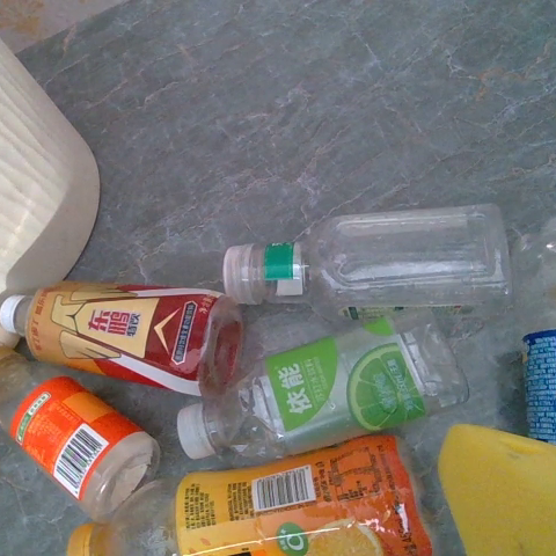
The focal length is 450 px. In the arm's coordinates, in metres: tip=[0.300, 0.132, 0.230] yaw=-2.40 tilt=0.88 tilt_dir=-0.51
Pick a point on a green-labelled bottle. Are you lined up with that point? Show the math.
Green-labelled bottle: pixel (337, 394)
Going straight down, the gripper lands at: (327, 447)
Offset right in the picture ≈ 0.009 m
Offset up in the picture ≈ 0.026 m
Picture right, in the arm's axes = (cos(yaw), sin(yaw)) = (cos(-2.40), sin(-2.40)) = (-0.737, -0.675)
Picture up, in the arm's axes = (-sin(yaw), cos(yaw)) = (0.675, -0.737)
Move = offset right × picture right + offset up × picture up = 0.009 × (-0.737, -0.675) + 0.026 × (0.675, -0.737) = (0.011, -0.025) m
Goal = tip + move = (0.300, 0.132) + (0.011, -0.025) = (0.311, 0.107) m
Distance to move = √(0.011² + (-0.025)²) = 0.027 m
Lined up (within 0.02 m)? 0.027 ≥ 0.02, so no
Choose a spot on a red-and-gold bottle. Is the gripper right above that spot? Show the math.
Red-and-gold bottle: pixel (129, 336)
Going straight down, the gripper lands at: (327, 447)
Offset right in the picture ≈ -0.112 m
Offset up in the picture ≈ 0.064 m
Picture right, in the arm's axes = (cos(yaw), sin(yaw)) = (cos(-2.40), sin(-2.40)) = (-0.737, -0.675)
Picture up, in the arm's axes = (-sin(yaw), cos(yaw)) = (0.675, -0.737)
Move = offset right × picture right + offset up × picture up = -0.112 × (-0.737, -0.675) + 0.064 × (0.675, -0.737) = (0.126, 0.028) m
Goal = tip + move = (0.300, 0.132) + (0.126, 0.028) = (0.426, 0.160) m
Distance to move = √(0.126² + 0.028²) = 0.129 m
Lined up (within 0.02 m)? 0.129 ≥ 0.02, so no
